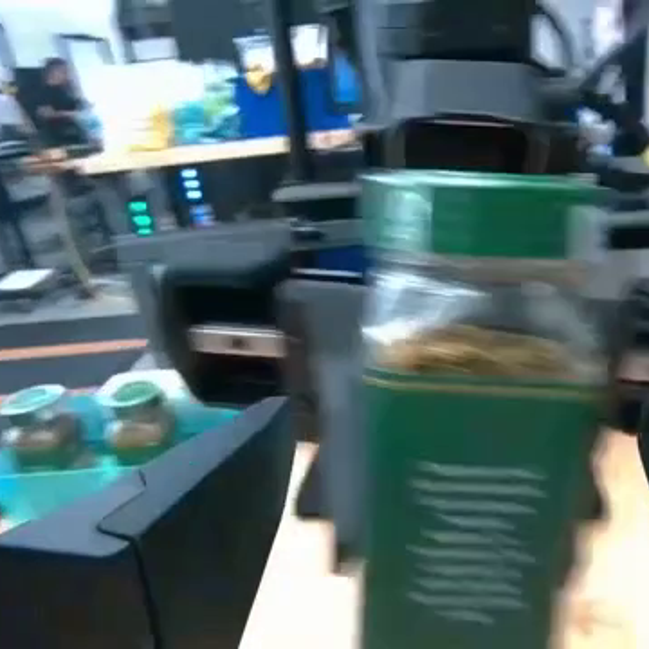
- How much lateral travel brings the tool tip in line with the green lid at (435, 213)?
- Left: 0.6 cm
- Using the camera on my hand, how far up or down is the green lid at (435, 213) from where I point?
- Up: 4.0 cm
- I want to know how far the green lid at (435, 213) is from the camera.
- ~9.8 cm
